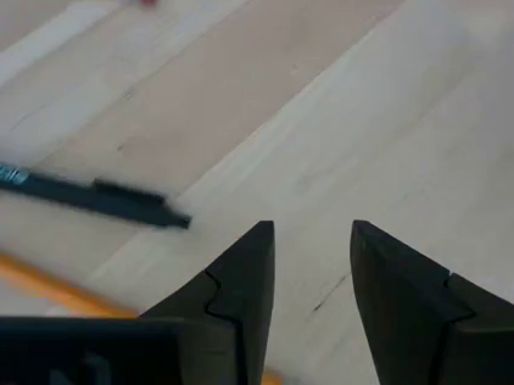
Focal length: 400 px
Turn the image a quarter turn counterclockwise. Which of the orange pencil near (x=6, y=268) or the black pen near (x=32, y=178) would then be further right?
The orange pencil
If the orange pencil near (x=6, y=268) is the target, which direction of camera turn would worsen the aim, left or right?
Right
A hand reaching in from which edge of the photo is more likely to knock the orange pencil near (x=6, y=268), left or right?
Left
